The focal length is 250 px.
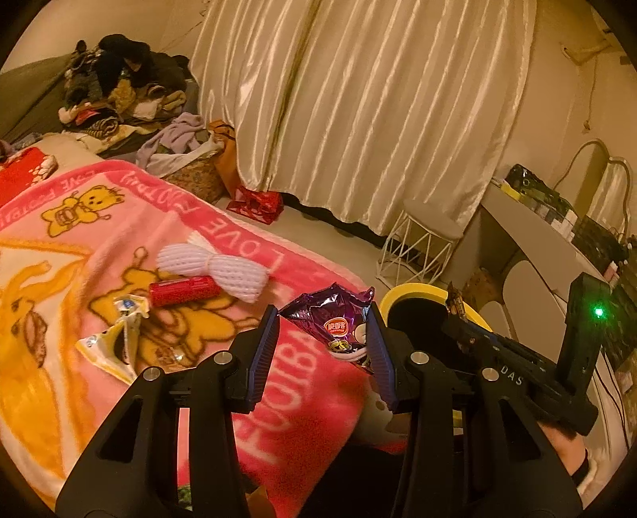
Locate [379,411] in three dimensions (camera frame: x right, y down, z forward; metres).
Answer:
(0.091, 0.239, 0.304)

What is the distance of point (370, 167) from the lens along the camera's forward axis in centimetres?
133.9

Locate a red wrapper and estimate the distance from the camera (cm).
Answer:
(183, 287), 25.7 cm

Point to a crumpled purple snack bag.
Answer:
(333,319)

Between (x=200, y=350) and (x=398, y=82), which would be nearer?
(x=200, y=350)

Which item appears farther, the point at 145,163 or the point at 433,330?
the point at 145,163

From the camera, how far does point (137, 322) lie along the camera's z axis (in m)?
0.205

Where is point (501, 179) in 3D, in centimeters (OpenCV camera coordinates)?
(108.4, -43.9, 110.8)

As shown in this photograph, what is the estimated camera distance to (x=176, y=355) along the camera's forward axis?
0.709ft

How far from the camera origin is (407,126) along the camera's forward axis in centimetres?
115.8

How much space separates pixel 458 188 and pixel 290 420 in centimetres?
141.0

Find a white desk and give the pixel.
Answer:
(530, 235)

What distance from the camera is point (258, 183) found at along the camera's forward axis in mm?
1455

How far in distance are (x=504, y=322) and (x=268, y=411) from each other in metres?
0.799

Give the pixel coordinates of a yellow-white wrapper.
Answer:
(116, 339)

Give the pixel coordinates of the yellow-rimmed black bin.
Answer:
[414, 293]

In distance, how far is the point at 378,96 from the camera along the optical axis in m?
1.109

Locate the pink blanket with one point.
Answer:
[80,247]

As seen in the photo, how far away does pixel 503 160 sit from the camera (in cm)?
108.4

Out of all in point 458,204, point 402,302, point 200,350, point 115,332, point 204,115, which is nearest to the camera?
point 115,332

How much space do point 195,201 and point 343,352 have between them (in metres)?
0.441

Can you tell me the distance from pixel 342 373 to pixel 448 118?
140.6 centimetres

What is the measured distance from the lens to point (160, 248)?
32.1cm
